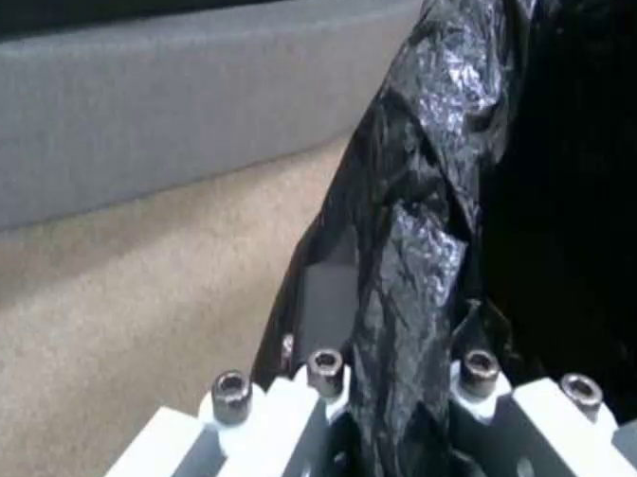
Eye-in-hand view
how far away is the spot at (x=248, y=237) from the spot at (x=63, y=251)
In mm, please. 204
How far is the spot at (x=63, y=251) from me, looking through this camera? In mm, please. 490
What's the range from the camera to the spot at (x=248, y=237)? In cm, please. 58.7
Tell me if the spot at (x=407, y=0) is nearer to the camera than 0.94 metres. yes
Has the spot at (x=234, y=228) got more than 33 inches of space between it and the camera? no
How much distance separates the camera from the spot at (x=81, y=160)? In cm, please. 45.5
